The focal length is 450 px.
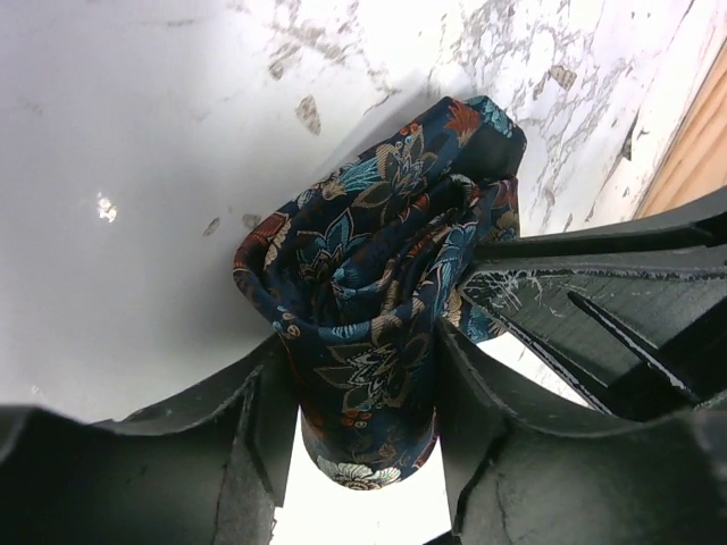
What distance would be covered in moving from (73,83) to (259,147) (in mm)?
43

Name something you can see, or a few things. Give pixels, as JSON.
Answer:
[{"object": "tie", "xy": [375, 307]}]

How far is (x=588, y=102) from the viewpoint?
0.240m

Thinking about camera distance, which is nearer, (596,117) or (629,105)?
(596,117)

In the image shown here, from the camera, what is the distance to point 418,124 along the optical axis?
142 mm

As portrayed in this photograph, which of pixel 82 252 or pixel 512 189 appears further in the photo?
pixel 512 189

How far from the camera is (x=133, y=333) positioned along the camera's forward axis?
0.113m

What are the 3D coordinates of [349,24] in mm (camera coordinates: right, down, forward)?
(-6, -69, 122)

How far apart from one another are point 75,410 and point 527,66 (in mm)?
201

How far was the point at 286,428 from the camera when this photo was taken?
12.0 centimetres

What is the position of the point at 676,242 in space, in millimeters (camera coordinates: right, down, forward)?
(104, -11, 150)

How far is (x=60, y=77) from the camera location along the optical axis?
0.084 meters

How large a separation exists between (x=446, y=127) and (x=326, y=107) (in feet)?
0.135

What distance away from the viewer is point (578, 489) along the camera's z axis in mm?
51

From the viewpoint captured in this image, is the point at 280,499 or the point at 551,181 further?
the point at 551,181

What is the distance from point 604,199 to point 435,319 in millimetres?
247

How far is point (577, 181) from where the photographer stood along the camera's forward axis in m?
0.268

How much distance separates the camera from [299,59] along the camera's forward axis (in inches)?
4.56
